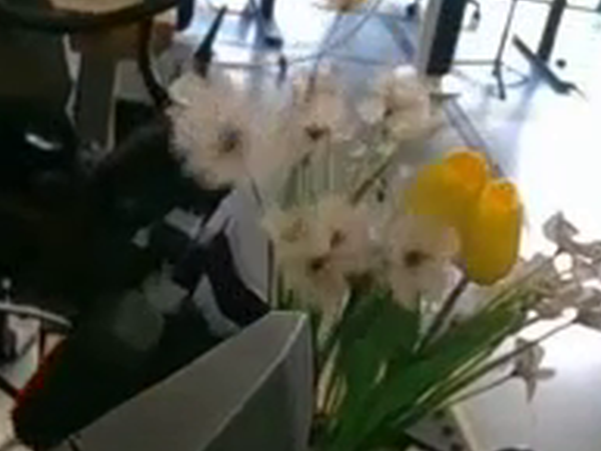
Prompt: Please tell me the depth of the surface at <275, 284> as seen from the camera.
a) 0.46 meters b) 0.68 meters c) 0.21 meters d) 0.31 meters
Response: a

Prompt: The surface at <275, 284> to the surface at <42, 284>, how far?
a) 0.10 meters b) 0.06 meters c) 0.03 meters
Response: a

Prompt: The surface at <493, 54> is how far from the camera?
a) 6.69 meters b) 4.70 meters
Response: b

